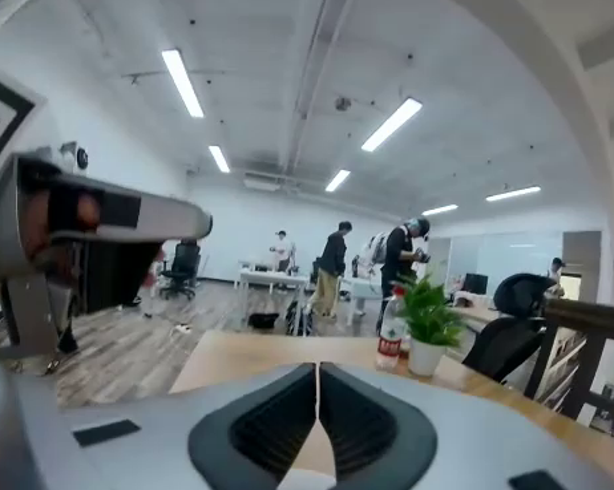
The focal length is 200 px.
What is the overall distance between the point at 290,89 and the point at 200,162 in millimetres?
3820

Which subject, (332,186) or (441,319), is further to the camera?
(332,186)

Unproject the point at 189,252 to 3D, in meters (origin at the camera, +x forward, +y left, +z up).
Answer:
(3.915, 2.470, -0.128)

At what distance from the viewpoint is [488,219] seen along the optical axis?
4319mm

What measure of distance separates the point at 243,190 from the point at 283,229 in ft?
5.547

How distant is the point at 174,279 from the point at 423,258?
4.376m

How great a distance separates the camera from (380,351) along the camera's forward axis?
0.514 metres

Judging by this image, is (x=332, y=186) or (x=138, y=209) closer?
(x=138, y=209)

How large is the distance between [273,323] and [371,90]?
3843 millimetres

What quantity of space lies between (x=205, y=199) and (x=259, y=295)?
342.5cm

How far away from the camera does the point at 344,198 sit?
240.84 inches

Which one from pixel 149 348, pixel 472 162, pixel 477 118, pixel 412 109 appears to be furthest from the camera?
pixel 472 162

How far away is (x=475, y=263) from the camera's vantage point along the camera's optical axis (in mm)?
4484

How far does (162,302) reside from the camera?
3.020m

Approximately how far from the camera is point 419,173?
15.714 ft

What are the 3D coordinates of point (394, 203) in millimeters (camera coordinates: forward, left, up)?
(6263, -2838, 1394)

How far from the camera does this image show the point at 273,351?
0.538m

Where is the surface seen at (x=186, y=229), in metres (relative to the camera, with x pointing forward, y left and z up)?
(0.138, 0.089, 0.013)

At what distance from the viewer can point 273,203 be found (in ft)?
19.720

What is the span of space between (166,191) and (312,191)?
4.087m

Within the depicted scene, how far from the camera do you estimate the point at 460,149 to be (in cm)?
338.3

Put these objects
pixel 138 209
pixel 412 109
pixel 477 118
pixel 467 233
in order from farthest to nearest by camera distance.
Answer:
pixel 467 233 → pixel 477 118 → pixel 412 109 → pixel 138 209

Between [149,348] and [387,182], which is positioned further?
[387,182]
